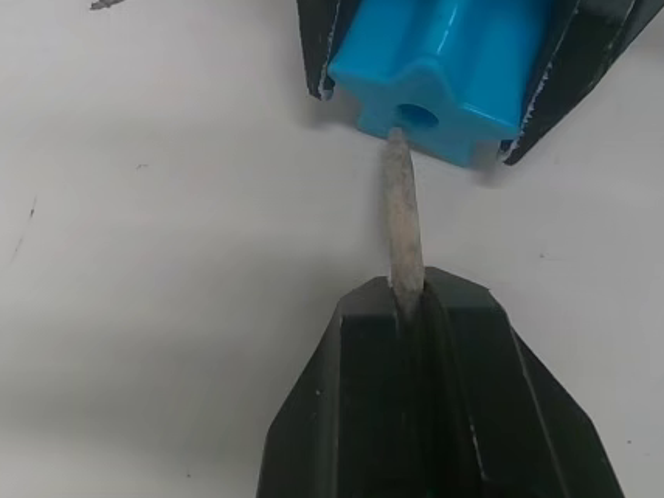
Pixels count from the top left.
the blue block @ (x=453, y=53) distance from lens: 9.3 centimetres.
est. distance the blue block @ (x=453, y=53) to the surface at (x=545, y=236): 4.0 centimetres.
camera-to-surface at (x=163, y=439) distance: 10.6 centimetres.
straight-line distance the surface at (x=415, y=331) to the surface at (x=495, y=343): 1.9 centimetres.
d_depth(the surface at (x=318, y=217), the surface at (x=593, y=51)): 2.5 centimetres.
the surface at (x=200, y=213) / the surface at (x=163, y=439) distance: 4.1 centimetres.
